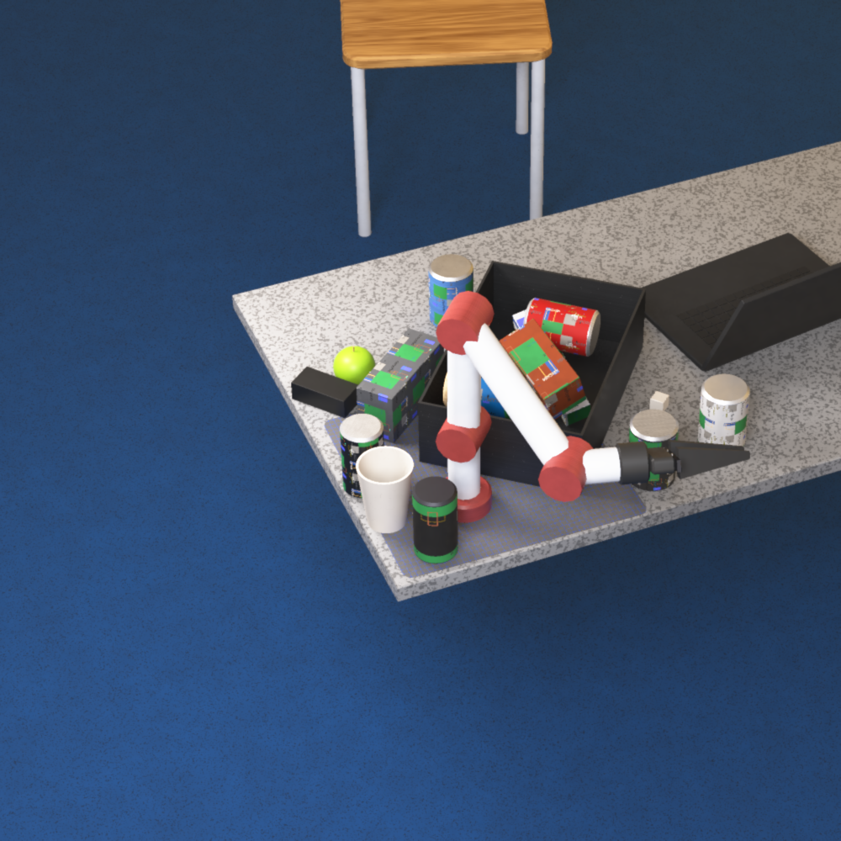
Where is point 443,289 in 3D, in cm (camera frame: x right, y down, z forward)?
(3.8, -21.4, 379.2)

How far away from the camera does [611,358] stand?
3.781 meters

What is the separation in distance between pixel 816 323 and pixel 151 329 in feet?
5.301

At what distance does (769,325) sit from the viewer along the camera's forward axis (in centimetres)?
370.9

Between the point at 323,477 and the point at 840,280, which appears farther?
the point at 323,477

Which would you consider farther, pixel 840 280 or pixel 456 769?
pixel 456 769

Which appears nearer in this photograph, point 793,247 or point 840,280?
point 840,280

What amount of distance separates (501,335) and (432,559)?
556 mm

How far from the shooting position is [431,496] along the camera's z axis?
132.21 inches

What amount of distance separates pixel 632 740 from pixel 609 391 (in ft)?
2.327

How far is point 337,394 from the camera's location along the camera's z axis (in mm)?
3675

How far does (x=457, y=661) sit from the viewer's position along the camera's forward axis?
4.126m

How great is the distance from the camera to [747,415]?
3.570m

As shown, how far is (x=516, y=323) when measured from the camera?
3.714 m

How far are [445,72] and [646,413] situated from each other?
229.0 cm

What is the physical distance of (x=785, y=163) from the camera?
4.205 meters

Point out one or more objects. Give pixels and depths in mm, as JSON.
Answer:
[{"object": "can", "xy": [566, 325], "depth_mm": 3618}]

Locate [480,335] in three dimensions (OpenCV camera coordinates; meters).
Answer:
(0.085, -0.120, 3.261)
